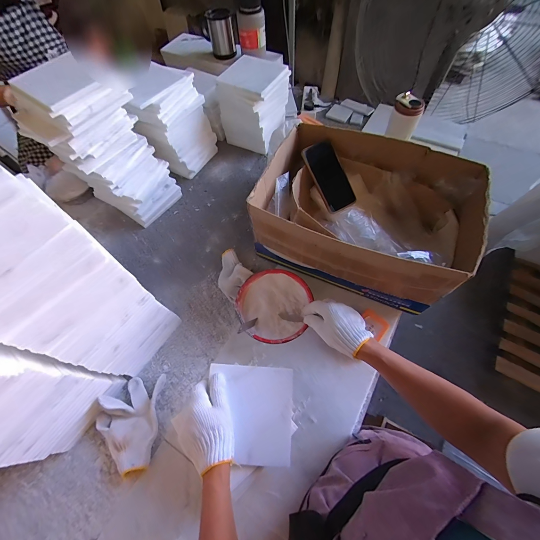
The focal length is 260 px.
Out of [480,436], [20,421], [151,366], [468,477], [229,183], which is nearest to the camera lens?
[468,477]

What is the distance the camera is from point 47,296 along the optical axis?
32.7 cm

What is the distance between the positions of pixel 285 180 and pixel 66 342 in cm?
51.7

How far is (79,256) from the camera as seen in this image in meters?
0.328

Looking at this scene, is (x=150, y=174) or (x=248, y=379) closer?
(x=248, y=379)

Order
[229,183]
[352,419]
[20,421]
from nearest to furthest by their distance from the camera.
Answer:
1. [20,421]
2. [352,419]
3. [229,183]

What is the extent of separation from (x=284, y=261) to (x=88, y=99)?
503 millimetres

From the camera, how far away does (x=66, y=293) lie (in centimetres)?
34.6

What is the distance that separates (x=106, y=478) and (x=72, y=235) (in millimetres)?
470

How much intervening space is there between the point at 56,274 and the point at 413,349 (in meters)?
1.402

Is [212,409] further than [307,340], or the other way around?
[307,340]

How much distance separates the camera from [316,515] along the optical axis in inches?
14.01

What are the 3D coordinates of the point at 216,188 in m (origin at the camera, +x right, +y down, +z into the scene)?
(-0.165, -0.254, 0.819)

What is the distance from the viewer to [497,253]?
1210mm

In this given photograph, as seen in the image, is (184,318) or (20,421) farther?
(184,318)

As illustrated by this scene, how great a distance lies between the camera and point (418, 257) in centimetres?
54.2

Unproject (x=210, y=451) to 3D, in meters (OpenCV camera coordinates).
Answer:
(-0.089, 0.271, 0.395)

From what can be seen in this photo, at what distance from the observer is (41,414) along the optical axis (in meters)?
0.404

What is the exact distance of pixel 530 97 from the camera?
4.932 feet

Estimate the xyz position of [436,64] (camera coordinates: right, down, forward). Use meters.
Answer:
(0.621, -0.769, 0.986)

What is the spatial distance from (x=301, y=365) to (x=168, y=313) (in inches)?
11.94

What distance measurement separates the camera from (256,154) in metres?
0.888

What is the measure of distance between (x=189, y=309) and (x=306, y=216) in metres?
0.353
